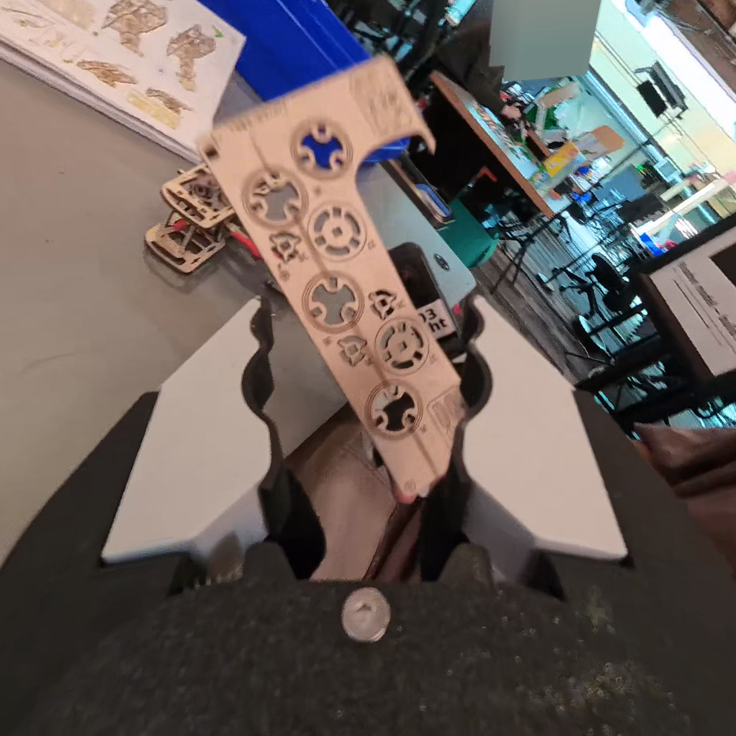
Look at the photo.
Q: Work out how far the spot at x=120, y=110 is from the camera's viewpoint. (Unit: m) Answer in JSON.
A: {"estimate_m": 0.309}
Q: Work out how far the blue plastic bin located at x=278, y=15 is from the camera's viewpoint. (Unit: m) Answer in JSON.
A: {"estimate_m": 0.430}
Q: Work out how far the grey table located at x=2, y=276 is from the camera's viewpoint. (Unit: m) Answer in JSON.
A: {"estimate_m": 0.206}
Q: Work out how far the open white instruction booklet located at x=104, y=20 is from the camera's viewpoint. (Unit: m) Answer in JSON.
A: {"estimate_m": 0.329}
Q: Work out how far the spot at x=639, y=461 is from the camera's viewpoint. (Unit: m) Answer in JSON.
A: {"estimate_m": 0.076}
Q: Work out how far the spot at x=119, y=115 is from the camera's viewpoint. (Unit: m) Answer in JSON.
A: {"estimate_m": 0.311}
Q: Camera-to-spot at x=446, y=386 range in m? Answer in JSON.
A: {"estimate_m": 0.163}
